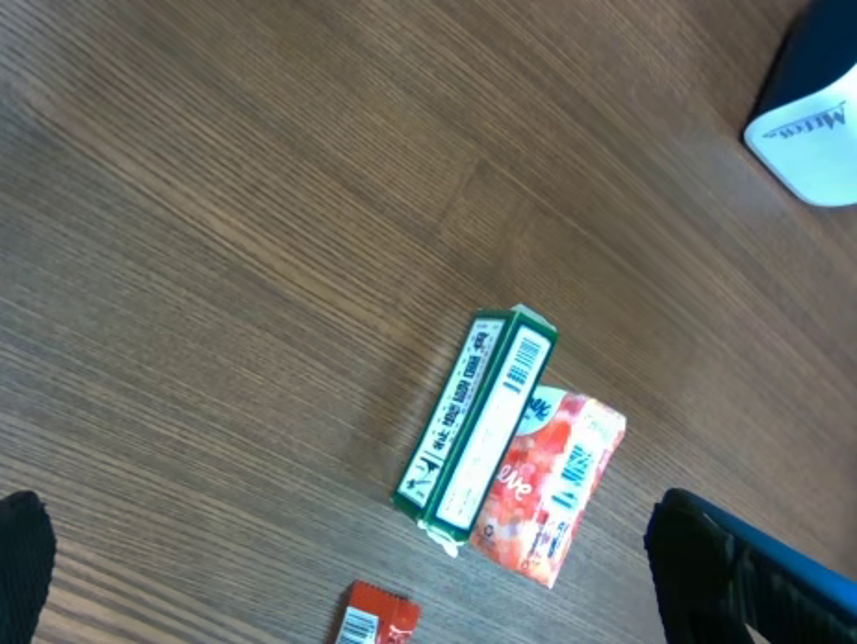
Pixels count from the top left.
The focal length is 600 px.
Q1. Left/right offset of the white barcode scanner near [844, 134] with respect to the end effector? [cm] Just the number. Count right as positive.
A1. 25.5

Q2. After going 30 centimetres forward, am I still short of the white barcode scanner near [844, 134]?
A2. No

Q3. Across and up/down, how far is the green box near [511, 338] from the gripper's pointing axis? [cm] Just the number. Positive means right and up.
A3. (6.4, -4.5)

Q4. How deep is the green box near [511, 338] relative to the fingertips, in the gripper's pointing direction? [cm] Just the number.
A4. 14.4

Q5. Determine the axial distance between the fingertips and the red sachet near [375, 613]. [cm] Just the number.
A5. 10.3

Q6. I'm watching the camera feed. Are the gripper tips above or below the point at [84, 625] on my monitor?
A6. Above

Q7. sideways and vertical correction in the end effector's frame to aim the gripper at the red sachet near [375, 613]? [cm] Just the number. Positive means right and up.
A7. (1.0, -15.7)

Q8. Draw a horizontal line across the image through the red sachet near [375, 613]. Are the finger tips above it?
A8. Yes

